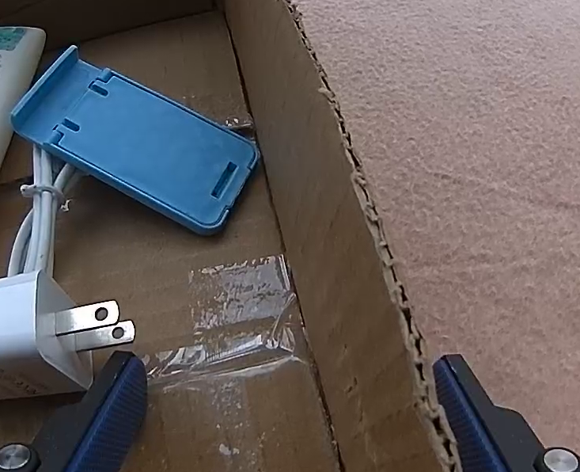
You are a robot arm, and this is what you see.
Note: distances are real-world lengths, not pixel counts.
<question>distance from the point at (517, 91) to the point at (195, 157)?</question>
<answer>13.2 cm</answer>
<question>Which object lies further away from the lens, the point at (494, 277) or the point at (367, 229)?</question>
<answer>the point at (494, 277)</answer>
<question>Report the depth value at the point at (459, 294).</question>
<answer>13.8 cm</answer>
